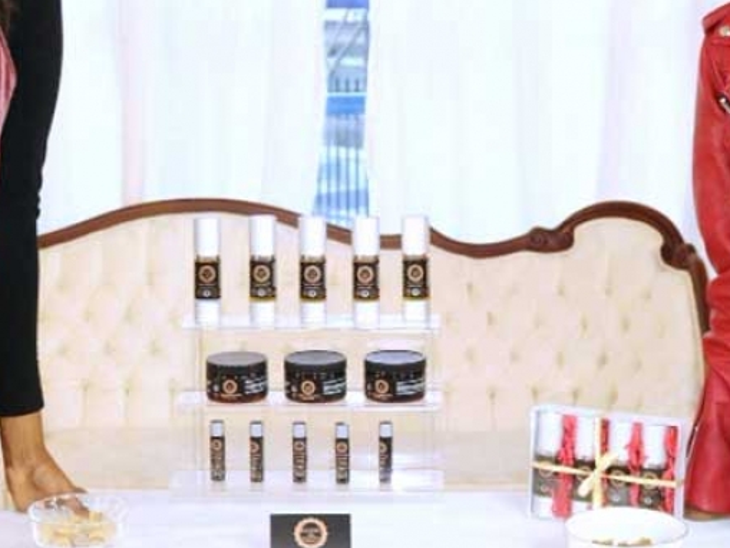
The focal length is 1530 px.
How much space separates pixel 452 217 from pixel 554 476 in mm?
1870

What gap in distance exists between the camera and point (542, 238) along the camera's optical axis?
3767mm

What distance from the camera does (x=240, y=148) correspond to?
4093 millimetres

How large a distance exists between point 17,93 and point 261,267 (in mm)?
514

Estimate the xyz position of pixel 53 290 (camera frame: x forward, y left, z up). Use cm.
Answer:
(379, 77, -4)

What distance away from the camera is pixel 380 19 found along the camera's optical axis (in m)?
4.00

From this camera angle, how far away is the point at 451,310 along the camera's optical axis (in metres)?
3.76

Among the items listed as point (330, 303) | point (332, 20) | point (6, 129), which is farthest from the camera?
point (332, 20)

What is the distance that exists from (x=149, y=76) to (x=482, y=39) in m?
0.89

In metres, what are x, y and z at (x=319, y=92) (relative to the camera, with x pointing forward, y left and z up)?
(4.03, 0.12, 0.48)

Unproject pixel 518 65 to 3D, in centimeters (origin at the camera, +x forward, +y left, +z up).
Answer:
(398, -40, 54)

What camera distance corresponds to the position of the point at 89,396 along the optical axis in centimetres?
376

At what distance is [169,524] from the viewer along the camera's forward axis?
225 centimetres

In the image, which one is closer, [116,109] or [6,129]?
[6,129]

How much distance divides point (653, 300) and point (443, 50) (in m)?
0.86

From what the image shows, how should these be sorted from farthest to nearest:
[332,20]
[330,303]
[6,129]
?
[332,20], [330,303], [6,129]

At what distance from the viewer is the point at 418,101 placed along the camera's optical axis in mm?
4030

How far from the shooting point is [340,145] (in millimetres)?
4162

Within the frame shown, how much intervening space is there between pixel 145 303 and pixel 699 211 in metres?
1.85

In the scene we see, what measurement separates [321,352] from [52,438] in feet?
4.91

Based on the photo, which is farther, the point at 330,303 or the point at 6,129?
the point at 330,303

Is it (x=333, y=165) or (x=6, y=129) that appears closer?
(x=6, y=129)

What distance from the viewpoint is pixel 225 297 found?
3.15 meters
